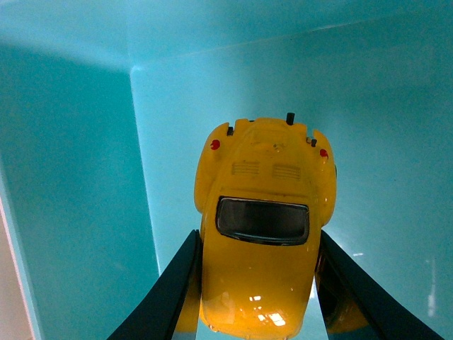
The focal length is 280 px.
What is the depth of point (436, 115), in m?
0.158
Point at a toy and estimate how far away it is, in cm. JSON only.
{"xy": [262, 233], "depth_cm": 7.9}
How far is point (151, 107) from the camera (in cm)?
20.6
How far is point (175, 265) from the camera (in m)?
0.073
